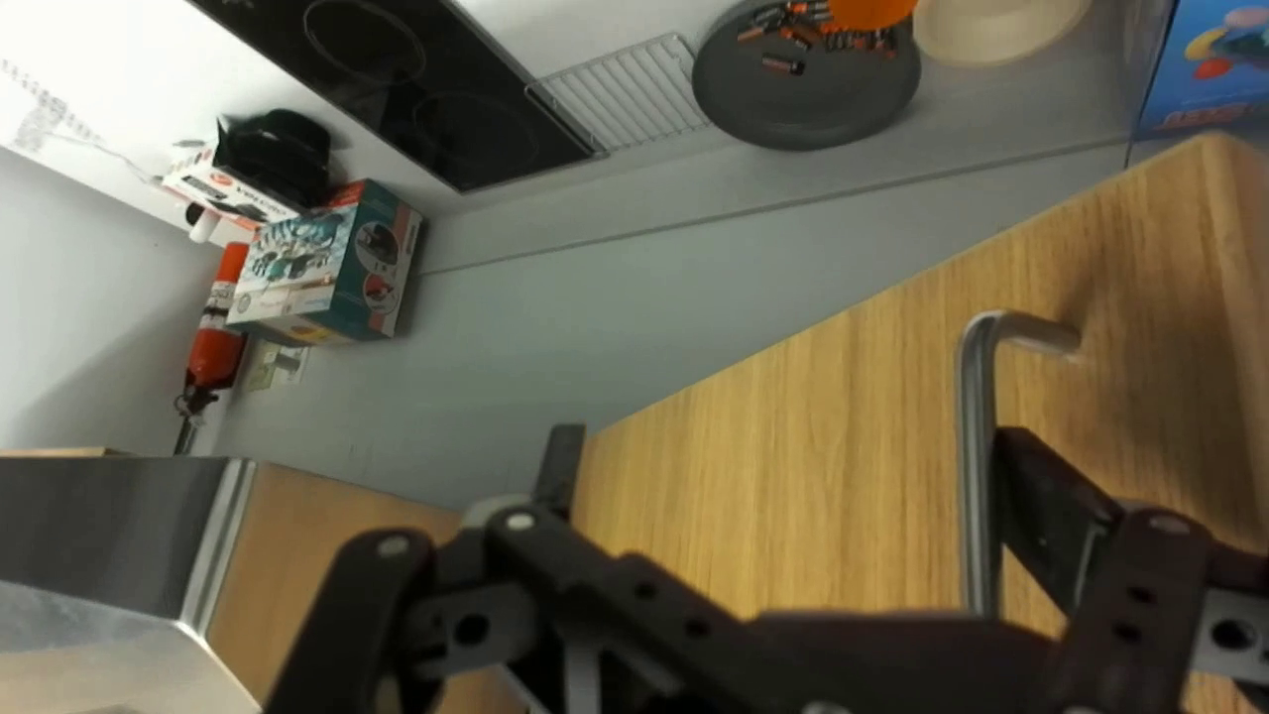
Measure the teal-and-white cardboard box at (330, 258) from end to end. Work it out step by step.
Physical span: about 29.5 cm
Endpoints: (305, 343), (352, 185)
Span in the image = sqrt((352 - 305)^2 + (343 - 185)^2) = 165 px
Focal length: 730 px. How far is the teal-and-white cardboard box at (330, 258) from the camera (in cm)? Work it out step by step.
Depth = focal length * physical span / span in the image = 730 * 29.5 / 165 = 130.5 cm
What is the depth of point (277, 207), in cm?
126.4
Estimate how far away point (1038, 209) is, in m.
0.789
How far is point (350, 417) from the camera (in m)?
1.316
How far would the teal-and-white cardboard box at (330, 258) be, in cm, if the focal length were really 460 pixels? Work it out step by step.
Depth = focal length * physical span / span in the image = 460 * 29.5 / 165 = 82.2 cm
